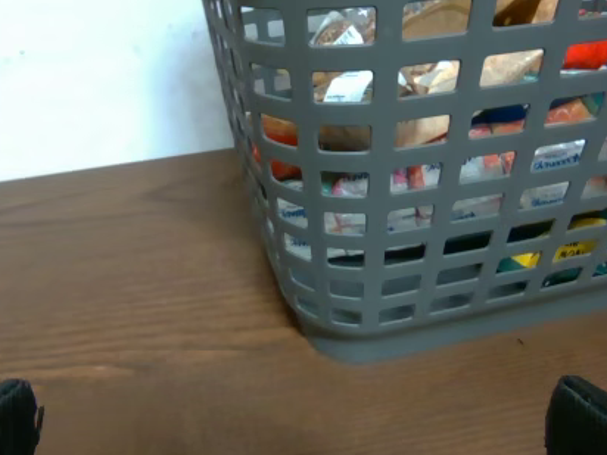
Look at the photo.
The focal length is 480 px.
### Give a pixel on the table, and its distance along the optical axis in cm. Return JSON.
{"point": [55, 298], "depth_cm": 37.7}

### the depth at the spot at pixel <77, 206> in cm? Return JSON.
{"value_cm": 50.4}

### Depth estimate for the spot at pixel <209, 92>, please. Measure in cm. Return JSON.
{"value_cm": 58.1}

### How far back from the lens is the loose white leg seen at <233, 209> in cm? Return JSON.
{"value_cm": null}

